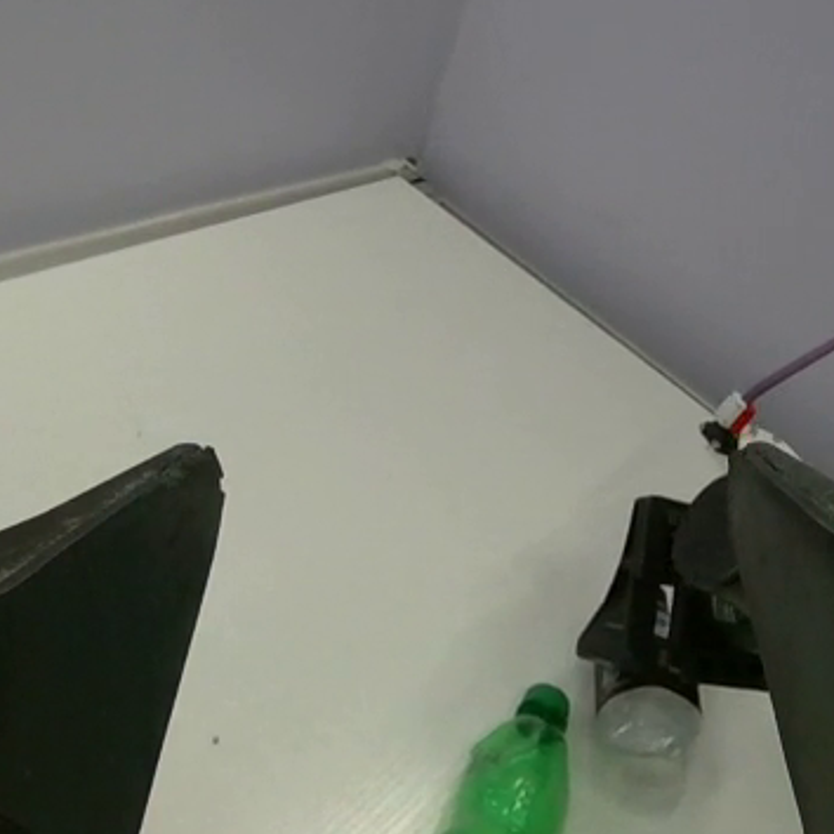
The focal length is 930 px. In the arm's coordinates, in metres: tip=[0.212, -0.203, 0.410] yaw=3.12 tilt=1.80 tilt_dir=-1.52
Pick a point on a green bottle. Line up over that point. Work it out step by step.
Green bottle: at (502, 811)
Going straight down, the gripper lands: below the picture
Error right in the picture ≈ 0.113 m
Error up in the picture ≈ 0.122 m
Picture right, in the arm's axes = (cos(yaw), sin(yaw)) = (cos(3.12), sin(3.12)) = (-1.000, 0.022)
Picture up, in the arm's axes = (-sin(yaw), cos(yaw)) = (-0.022, -1.000)
Move = error right × picture right + error up × picture up = 0.113 × (-1.000, 0.022) + 0.122 × (-0.022, -1.000) = (-0.116, -0.120) m
Target = tip + move = (0.212, -0.203) + (-0.116, -0.120) = (0.096, -0.323) m
Length of the move = √((-0.116)² + (-0.120)²) = 0.167 m
Lined up before moving (within 0.02 m)? 0.167 ≥ 0.02, so no
